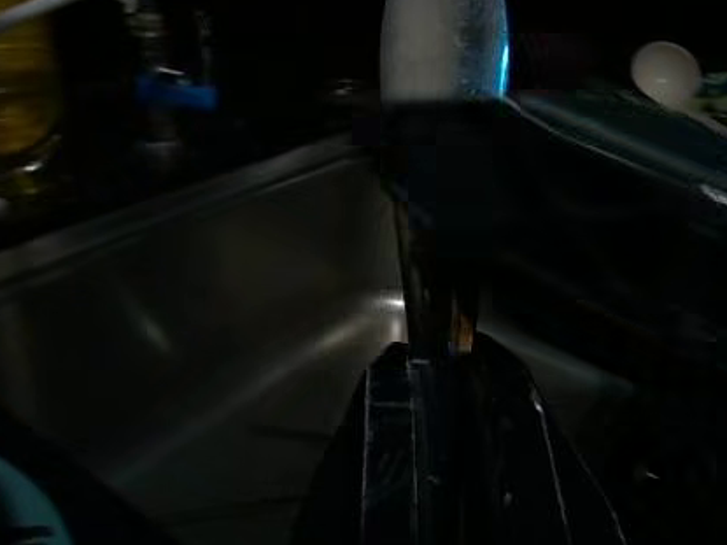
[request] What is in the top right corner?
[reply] It is a pale, rounded object that looks like the bowl of a spoon or ladle.
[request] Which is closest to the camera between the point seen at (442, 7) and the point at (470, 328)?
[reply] the point at (470, 328)
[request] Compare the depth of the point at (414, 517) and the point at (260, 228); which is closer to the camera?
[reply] the point at (414, 517)
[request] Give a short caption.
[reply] Gripper over a dark metal sink
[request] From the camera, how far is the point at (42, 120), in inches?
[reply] 20.3 inches
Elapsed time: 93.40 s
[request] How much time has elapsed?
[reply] The elapsed time is 93.40 s.
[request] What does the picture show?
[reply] A dim, blurry view over a metal sink basin, with a dark gripper reaching in from the bottom and a pale rounded object at the top.
